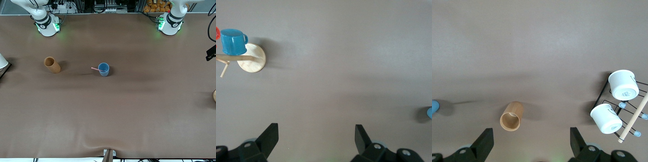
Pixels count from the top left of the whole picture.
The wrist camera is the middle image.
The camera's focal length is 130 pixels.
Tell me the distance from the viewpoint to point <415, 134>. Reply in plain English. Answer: From the viewpoint of this photo, point <415, 134> is 644 millimetres away.
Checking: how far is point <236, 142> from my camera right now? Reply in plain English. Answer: Measured from the camera, point <236, 142> is 673 millimetres away.
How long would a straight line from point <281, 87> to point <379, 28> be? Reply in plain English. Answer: In the real scene, point <281, 87> and point <379, 28> are separated by 515 millimetres, point to point.
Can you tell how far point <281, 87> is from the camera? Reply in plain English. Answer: From the lens, point <281, 87> is about 617 millimetres away.
